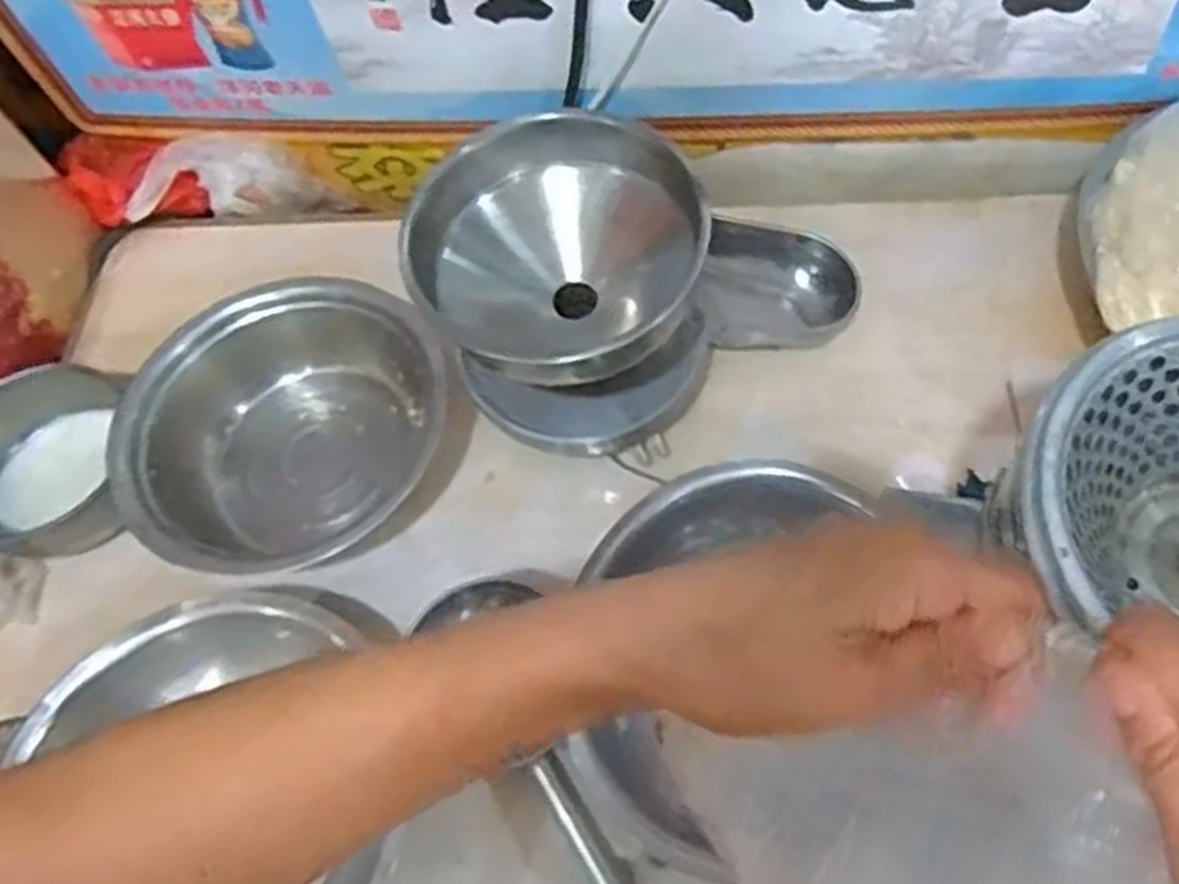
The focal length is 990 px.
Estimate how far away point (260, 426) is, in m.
0.88
